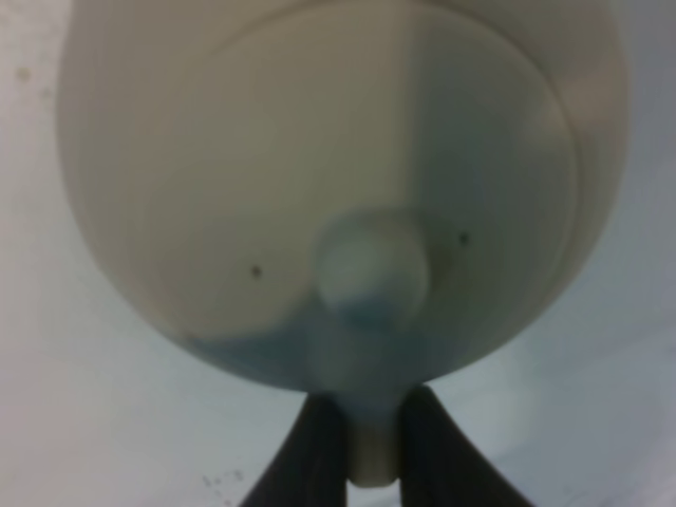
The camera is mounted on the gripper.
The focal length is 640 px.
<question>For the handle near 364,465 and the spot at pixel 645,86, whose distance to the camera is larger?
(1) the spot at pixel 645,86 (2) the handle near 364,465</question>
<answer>1</answer>
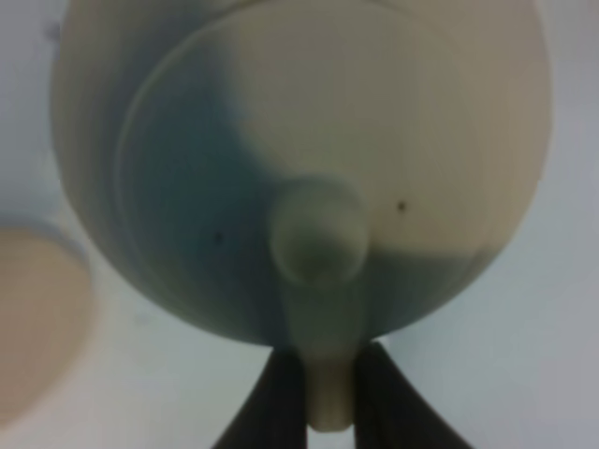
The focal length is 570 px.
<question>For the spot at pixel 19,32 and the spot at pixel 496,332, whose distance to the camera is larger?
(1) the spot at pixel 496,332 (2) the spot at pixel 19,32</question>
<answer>1</answer>
